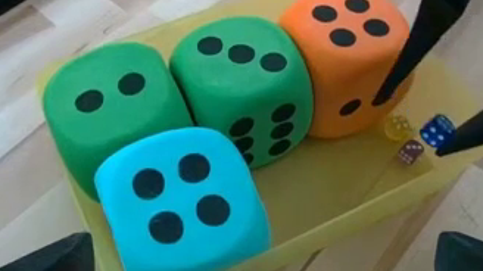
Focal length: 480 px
If we want the teal die located at [180, 208] and the orange die located at [346, 39] less likely to touch, which way should the teal die located at [180, 208] be nudged sideways in the picture, right or left?
=> left
If a laser pointer's dot moved from the teal die located at [180, 208] to the orange die located at [346, 39] on a screen displaying this picture, would it travel right or left?
=> right
After a quarter turn clockwise of the image, which of the teal die located at [180, 208] or the orange die located at [346, 39] lies closer to the left edge?
=> the teal die
